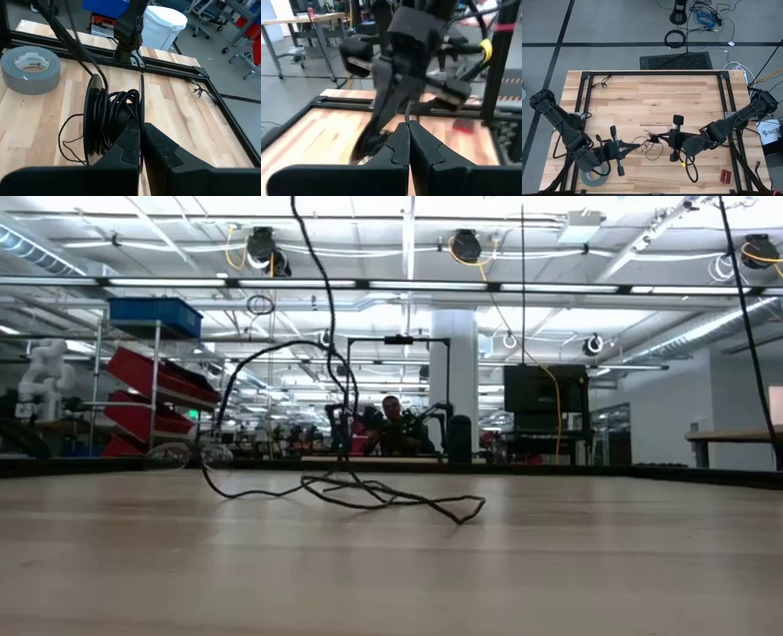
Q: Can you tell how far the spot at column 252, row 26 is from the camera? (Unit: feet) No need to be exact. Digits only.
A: 10
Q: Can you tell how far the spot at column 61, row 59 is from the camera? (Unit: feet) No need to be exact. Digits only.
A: 2
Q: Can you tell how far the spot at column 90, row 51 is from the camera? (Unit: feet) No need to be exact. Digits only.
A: 2
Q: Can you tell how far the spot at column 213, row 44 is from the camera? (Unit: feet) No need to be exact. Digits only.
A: 11
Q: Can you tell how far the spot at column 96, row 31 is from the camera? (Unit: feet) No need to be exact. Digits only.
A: 7
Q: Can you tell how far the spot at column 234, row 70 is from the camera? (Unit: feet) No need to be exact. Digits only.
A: 9
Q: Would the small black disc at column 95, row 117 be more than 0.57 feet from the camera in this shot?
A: No
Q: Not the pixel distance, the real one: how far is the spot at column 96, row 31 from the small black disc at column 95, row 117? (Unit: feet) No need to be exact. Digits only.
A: 7
